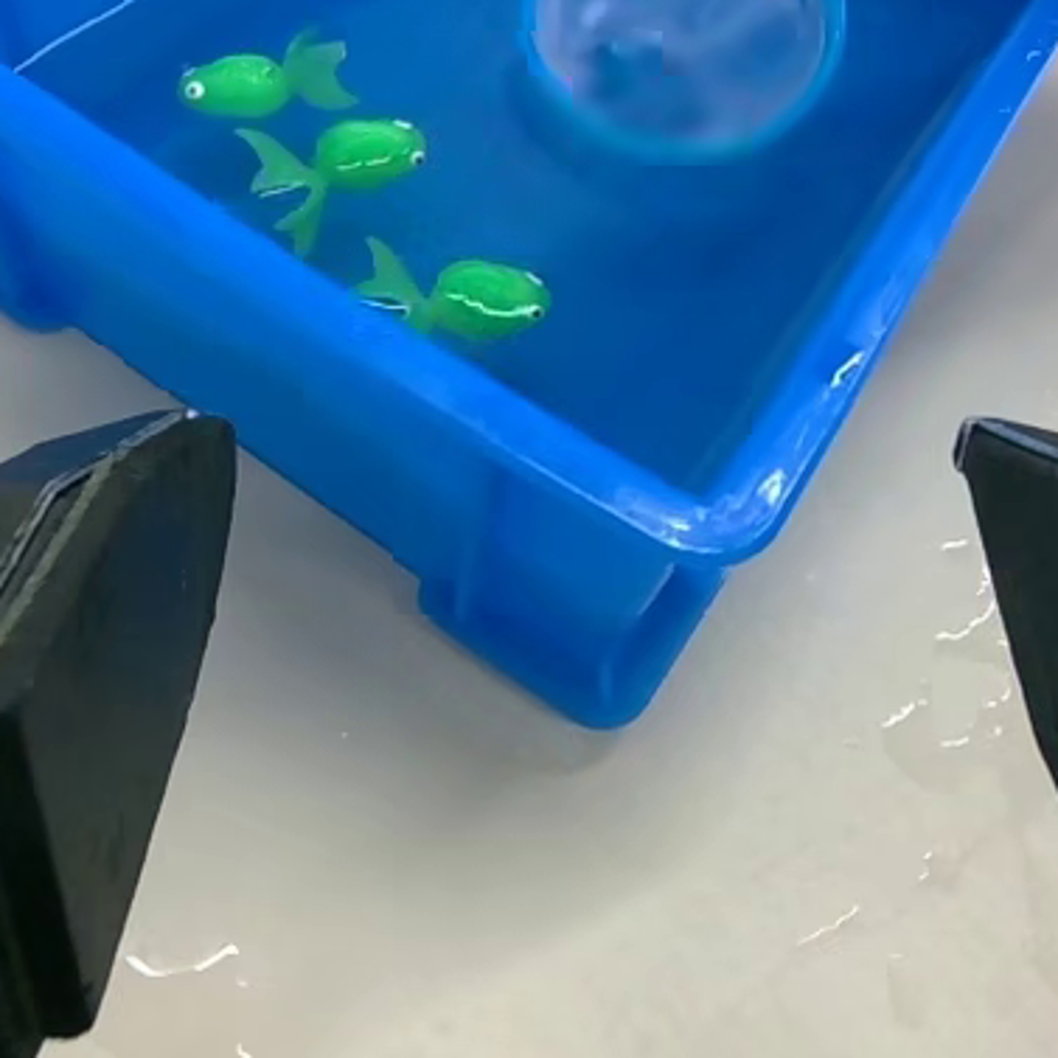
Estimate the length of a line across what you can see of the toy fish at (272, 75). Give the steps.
Actual span ~ 3.4 cm
Edge pixels: (180, 86), (336, 68)
Span in pixels = sqrt((336 - 180)**2 + (86 - 68)**2) = 157 px
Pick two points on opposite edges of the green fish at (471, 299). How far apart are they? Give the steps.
Actual span ~ 3.7 cm
Edge pixels: (370, 280), (546, 314)
Span in pixels = sqrt((546 - 370)**2 + (314 - 280)**2) = 179 px
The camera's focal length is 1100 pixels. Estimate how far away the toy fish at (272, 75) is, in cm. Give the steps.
Depth = focal length * actual span / span in pixels = 1100 * 3.4 / 157 = 23.8 cm
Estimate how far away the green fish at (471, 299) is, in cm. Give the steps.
Depth = focal length * actual span / span in pixels = 1100 * 3.7 / 179 = 22.7 cm
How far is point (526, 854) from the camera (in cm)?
18.7
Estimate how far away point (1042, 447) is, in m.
0.087
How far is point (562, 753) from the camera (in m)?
0.196
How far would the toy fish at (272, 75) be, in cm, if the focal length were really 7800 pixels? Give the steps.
Depth = focal length * actual span / span in pixels = 7800 * 3.4 / 157 = 168.9 cm
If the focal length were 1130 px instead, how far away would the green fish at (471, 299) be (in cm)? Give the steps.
Depth = focal length * actual span / span in pixels = 1130 * 3.7 / 179 = 23.4 cm
